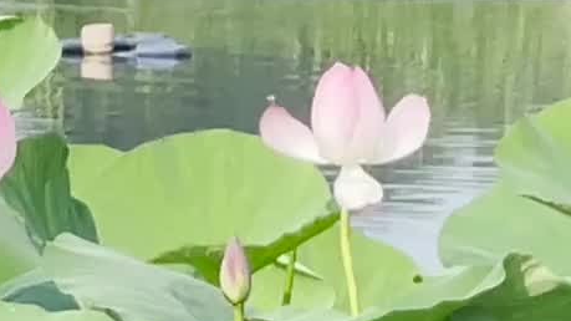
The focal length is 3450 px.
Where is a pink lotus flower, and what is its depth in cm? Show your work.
Pixel: (350, 132)
Endpoints: (260, 128), (424, 137)
Size in pixels = sqrt((424 - 260)^2 + (137 - 128)^2) = 164 px
Physical size ≈ 16.5 cm
Depth = focal length * physical size / size in pixels = 3450 * 16.5 / 164 = 347.1 cm
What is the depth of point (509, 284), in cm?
324.6
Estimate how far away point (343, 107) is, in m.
3.44
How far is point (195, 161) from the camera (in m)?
4.21
